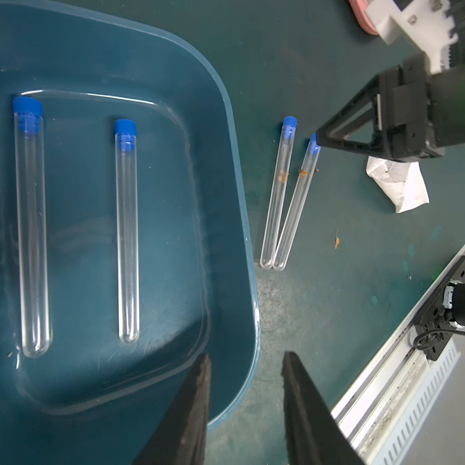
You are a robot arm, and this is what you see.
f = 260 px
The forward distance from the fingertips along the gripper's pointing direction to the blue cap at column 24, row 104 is 13 centimeters.
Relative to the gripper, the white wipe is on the right.
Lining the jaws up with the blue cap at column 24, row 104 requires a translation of 15 centimeters to the left and 8 centimeters up.
